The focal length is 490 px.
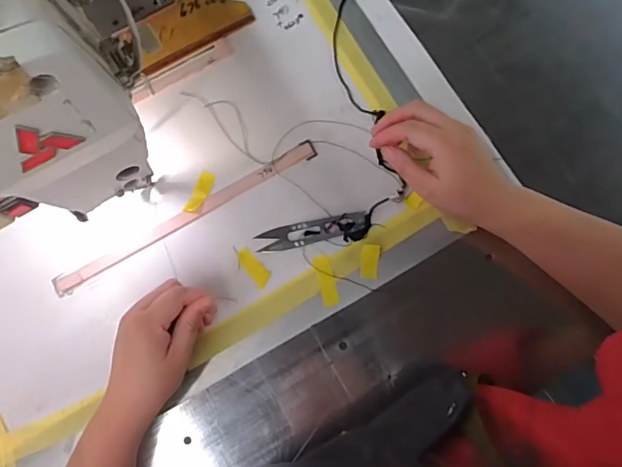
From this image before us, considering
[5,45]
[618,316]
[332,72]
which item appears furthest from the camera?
[332,72]

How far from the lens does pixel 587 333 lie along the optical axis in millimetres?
450

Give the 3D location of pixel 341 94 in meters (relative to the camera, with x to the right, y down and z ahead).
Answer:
(0.031, -0.138, 0.484)

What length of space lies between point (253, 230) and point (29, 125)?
23.8 cm

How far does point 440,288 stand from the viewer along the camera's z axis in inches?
18.13

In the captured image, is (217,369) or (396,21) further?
(396,21)

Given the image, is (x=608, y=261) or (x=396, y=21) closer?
(x=608, y=261)

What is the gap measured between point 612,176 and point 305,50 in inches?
12.89

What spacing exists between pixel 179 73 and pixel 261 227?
17.9 cm

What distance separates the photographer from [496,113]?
1.592ft

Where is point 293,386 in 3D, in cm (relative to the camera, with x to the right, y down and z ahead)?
(-1.6, 13.8, 43.9)

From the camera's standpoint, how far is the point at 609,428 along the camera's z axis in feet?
0.833

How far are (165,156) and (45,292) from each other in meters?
0.168

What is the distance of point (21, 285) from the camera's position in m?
0.449

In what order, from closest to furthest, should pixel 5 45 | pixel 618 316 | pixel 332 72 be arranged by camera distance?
pixel 5 45 → pixel 618 316 → pixel 332 72

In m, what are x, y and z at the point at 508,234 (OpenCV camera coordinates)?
(0.180, 0.001, 0.443)

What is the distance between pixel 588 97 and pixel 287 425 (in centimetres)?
43.2

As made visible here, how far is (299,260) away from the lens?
456 millimetres

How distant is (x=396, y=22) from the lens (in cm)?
49.6

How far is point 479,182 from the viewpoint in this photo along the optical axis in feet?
1.398

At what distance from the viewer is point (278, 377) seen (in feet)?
1.443

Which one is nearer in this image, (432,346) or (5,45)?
(5,45)

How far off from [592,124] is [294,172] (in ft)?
0.990
